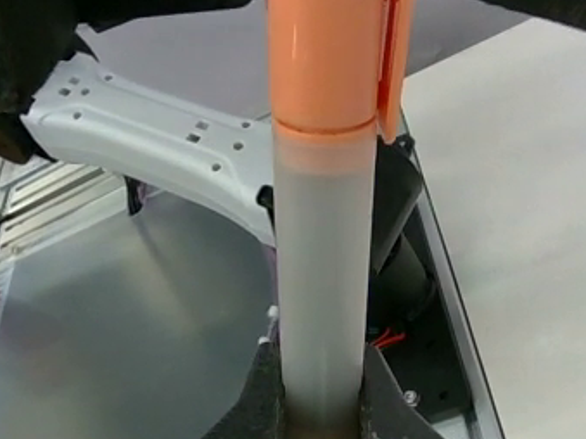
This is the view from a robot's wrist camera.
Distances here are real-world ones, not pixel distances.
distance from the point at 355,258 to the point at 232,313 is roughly 475 millimeters
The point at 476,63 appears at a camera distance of 615 millimeters.
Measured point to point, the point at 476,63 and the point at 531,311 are 275 millimeters apart.
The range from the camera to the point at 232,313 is 565 millimeters.
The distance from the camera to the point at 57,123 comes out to 448 millimeters.
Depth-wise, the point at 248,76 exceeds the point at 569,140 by 202 millimeters.
